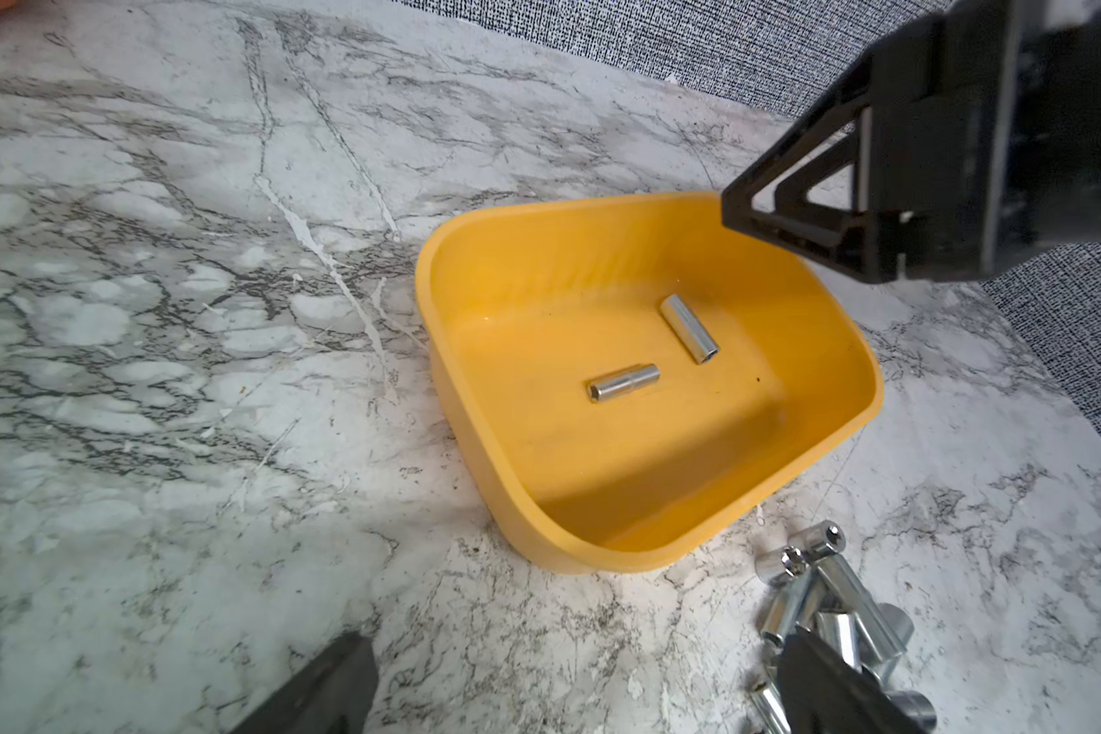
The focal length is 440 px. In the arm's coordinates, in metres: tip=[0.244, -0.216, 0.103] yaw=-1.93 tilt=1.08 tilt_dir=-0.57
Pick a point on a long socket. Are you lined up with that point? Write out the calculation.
Long socket: pixel (886, 647)
Going straight down, the gripper lands at: (482, 673)
Gap right in the picture ≈ 0.189 m
Gap up in the picture ≈ 0.011 m
Picture right, in the arm's axes = (cos(yaw), sin(yaw)) = (cos(-1.93), sin(-1.93)) = (-0.352, -0.936)
Picture up, in the arm's axes = (-sin(yaw), cos(yaw)) = (0.936, -0.352)
Move = gap right × picture right + gap up × picture up = 0.189 × (-0.352, -0.936) + 0.011 × (0.936, -0.352) = (-0.056, -0.181) m
New position = tip + move = (0.244, -0.216) + (-0.056, -0.181) = (0.188, -0.397) m
Distance to move = √((-0.056)² + (-0.181)²) = 0.189 m
Lined up (within 0.02 m)? 0.189 ≥ 0.02, so no
